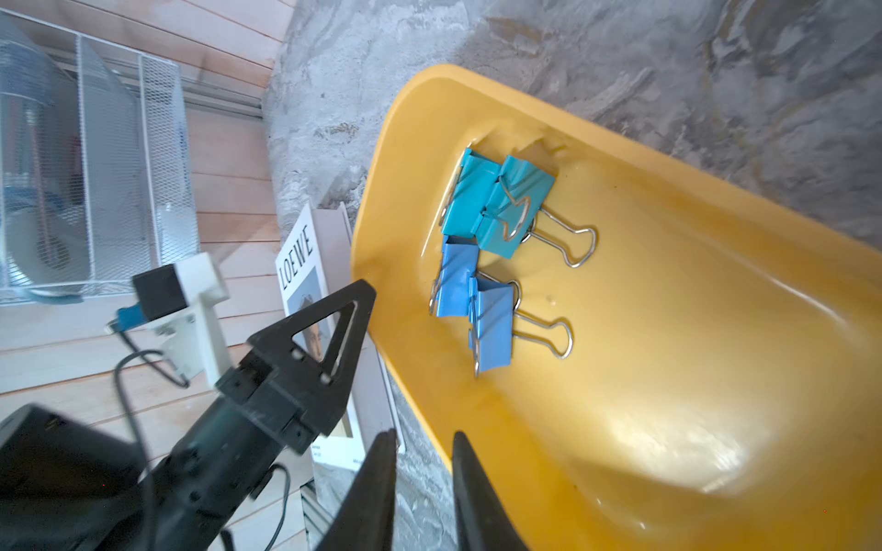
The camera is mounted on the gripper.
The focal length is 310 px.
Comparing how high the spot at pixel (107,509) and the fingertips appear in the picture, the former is lower.
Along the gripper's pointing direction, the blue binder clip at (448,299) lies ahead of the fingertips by 13 centimeters.
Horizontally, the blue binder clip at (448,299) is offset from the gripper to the right.
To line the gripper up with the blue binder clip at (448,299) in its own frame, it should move 2 centimeters right and 3 centimeters down.
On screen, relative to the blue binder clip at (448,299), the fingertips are lower.
